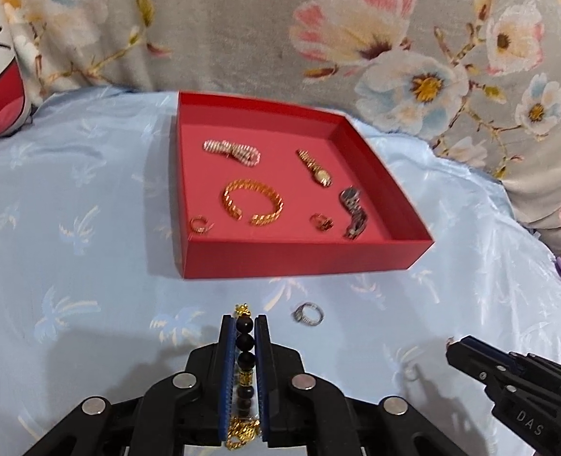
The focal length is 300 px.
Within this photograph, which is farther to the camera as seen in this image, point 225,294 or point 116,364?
point 225,294

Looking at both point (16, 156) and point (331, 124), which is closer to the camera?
point (16, 156)

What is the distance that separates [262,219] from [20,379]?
24.3 centimetres

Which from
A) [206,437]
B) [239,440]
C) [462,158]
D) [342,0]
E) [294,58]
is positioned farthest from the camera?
[462,158]

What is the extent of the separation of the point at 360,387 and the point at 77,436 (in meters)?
0.19

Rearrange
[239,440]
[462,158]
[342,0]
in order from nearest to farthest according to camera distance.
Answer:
1. [239,440]
2. [342,0]
3. [462,158]

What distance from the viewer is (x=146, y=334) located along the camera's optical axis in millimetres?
170

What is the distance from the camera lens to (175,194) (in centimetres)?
27.9

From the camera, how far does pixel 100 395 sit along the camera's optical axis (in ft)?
0.42

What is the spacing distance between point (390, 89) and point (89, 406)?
0.56 meters

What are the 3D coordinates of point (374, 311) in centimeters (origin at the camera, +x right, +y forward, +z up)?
(8.6, 25.0, -7.3)

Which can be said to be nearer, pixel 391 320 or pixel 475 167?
pixel 391 320

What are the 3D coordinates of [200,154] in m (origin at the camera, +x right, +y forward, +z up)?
(-0.091, 0.326, 0.086)

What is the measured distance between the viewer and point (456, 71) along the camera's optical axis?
415 mm

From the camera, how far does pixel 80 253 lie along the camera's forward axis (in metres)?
0.20

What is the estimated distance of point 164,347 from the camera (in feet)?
0.55

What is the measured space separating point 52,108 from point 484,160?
89.2 centimetres

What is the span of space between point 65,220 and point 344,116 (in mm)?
388

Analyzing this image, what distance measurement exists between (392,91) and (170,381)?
1.774 feet

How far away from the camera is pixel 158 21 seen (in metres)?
0.33

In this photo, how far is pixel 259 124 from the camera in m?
0.40

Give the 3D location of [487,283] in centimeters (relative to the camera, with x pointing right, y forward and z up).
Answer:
(29.9, 34.2, -7.2)

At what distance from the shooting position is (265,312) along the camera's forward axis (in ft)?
0.71
